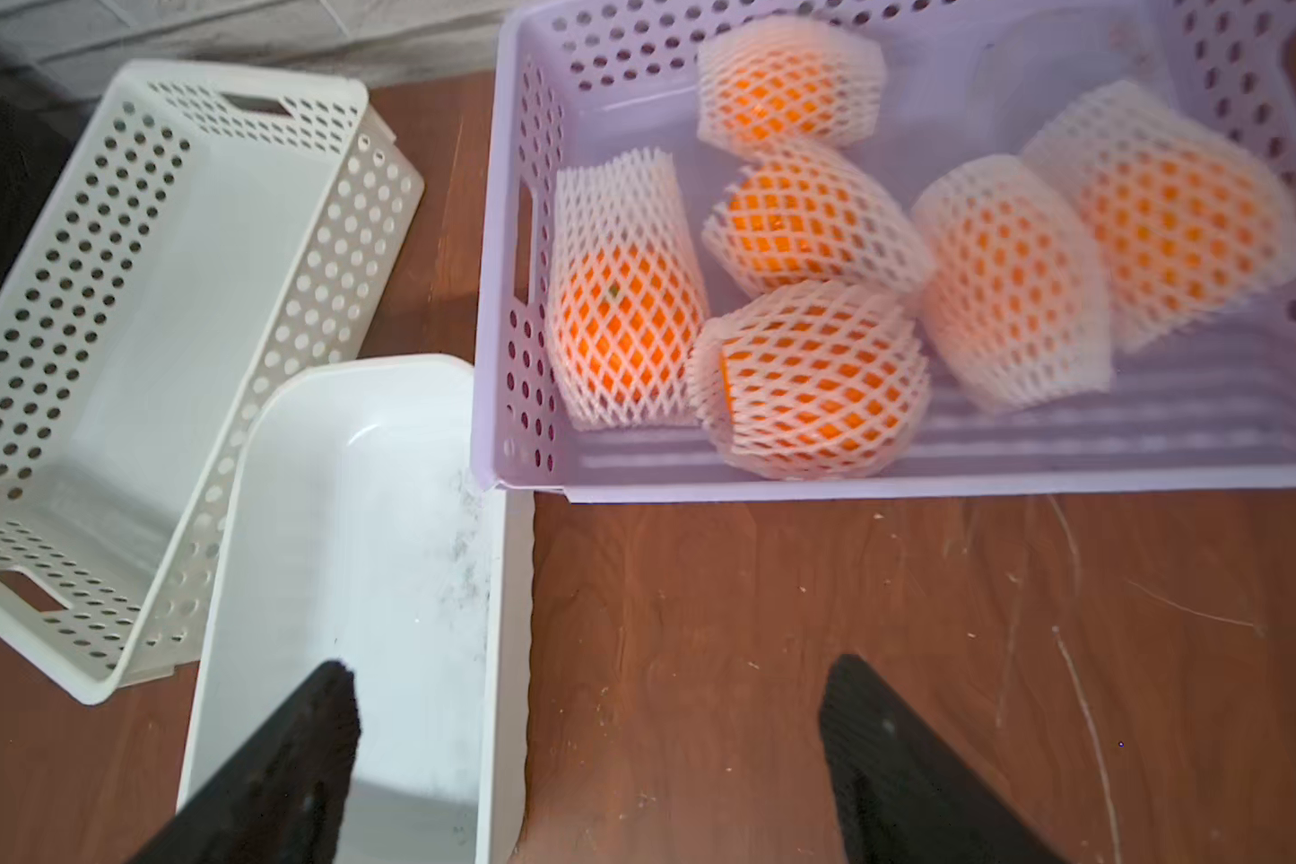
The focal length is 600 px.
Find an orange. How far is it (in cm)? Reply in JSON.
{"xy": [630, 298], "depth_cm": 28.8}
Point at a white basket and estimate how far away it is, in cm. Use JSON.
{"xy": [212, 249], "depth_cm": 49.3}
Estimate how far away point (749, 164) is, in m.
0.352
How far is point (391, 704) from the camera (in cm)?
33.2
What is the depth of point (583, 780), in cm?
29.2
